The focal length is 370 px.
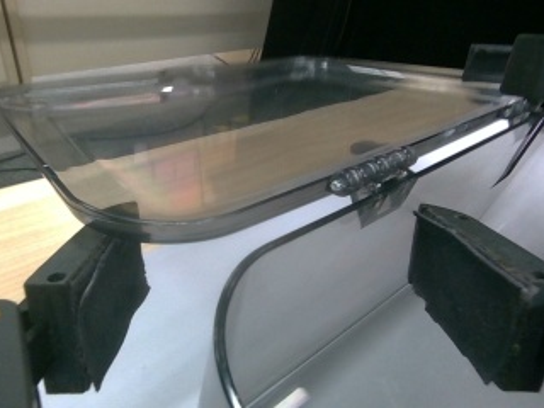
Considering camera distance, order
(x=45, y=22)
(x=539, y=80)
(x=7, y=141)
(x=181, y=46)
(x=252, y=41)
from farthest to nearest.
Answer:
(x=252, y=41), (x=181, y=46), (x=7, y=141), (x=45, y=22), (x=539, y=80)

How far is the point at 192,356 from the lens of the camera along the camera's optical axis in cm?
14.4

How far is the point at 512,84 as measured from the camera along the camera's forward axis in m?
0.175

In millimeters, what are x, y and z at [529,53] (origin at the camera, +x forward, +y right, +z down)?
(167, 109, -64)

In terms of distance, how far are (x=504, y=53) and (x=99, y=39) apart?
4.135ft

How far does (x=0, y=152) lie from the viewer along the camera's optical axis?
1137mm

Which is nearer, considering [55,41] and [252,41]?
[55,41]

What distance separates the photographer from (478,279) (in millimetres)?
77

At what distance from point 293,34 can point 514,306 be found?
1296mm

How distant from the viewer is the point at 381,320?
0.180m

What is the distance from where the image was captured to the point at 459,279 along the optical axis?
8.2 cm

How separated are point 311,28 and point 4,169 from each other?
1.095m

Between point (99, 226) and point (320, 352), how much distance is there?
0.116 meters

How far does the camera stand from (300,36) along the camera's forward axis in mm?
1246

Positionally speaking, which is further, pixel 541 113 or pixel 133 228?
pixel 541 113

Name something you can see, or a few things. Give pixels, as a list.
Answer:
- lid (237, 143)

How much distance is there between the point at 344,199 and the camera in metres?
0.083

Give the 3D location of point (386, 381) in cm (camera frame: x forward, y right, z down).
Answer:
(15.8, 4.7, 7.4)
